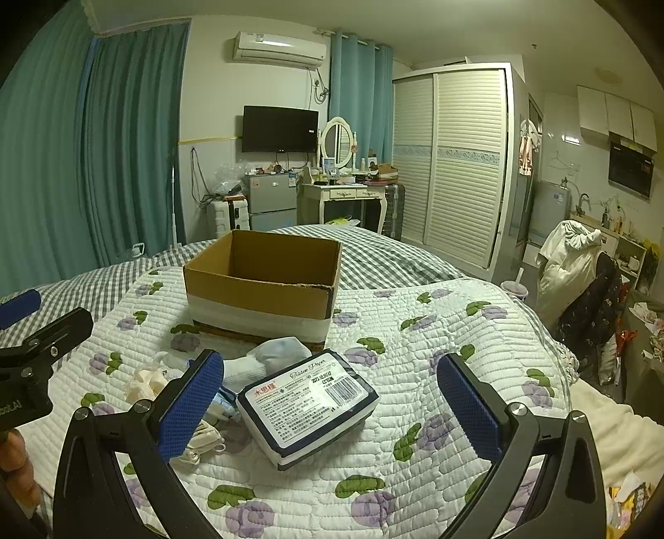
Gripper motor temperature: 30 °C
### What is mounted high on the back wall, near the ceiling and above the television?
It is a white air conditioner.

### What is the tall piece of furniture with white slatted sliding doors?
A wardrobe

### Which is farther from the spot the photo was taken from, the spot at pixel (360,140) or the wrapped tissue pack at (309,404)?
spot at pixel (360,140)

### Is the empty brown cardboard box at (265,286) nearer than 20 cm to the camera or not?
No.

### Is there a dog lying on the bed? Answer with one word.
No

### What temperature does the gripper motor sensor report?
The gripper motor temperature is 30 °C.

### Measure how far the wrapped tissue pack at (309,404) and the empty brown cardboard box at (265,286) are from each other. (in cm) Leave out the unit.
15.8

